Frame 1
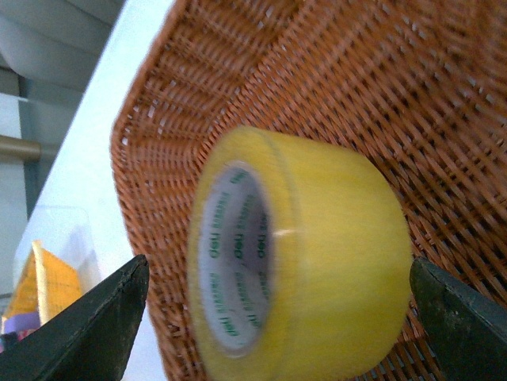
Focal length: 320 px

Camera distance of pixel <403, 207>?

Around 5.9 inches.

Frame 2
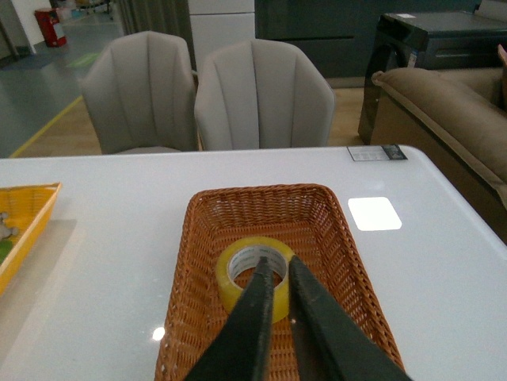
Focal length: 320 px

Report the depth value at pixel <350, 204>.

24.5 inches.

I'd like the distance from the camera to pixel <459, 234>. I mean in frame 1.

Around 5.4 inches.

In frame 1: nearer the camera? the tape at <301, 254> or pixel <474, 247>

The tape at <301, 254> is in front.

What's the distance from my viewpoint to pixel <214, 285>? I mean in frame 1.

Roughly 5.8 inches.

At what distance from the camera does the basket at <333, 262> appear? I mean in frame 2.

17.9 inches.

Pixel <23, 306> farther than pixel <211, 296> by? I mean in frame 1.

15.4 inches behind.

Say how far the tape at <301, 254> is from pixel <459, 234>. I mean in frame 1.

Best guess: 3.4 inches.

